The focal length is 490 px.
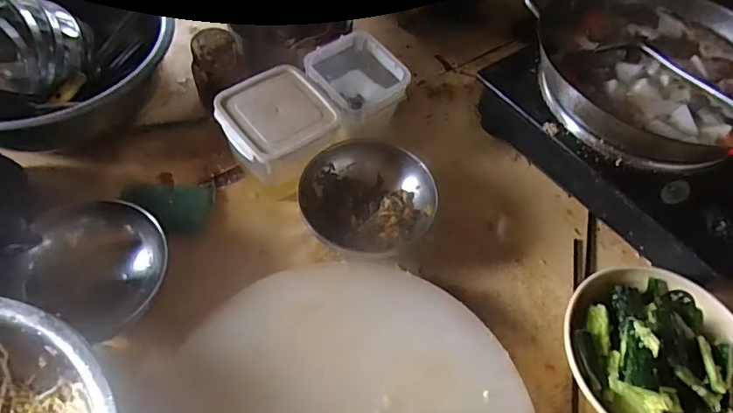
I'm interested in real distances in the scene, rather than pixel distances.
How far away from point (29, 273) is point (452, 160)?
554mm

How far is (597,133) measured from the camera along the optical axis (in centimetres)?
62.9

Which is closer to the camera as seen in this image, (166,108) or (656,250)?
(656,250)

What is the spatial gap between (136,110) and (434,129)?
17.94 inches

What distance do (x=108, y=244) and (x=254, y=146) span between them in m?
0.20

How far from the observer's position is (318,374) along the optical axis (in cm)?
51.1

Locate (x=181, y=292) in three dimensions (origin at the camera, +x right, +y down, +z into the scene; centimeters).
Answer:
(-22.6, 10.5, 60.3)

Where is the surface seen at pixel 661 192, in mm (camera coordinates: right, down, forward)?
(369, -18, 618)

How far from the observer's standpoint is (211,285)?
2.019 ft

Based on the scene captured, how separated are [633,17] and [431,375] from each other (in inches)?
24.32

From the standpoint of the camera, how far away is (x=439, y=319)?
55.2cm

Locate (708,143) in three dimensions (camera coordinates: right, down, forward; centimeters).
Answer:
(41.3, -7.7, 59.8)

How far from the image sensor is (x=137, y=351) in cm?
55.8

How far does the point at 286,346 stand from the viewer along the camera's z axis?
52.7cm

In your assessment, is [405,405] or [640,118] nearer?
[405,405]

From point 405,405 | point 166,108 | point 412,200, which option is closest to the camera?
point 405,405

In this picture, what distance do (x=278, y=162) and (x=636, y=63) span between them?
1.664ft

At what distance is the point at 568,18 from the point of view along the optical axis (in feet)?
2.34

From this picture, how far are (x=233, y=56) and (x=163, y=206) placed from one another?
237 millimetres

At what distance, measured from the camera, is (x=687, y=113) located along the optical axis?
623mm

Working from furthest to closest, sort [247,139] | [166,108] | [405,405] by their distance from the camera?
[166,108] > [247,139] > [405,405]

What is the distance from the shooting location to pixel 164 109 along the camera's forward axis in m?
0.77

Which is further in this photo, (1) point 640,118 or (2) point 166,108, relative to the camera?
(2) point 166,108
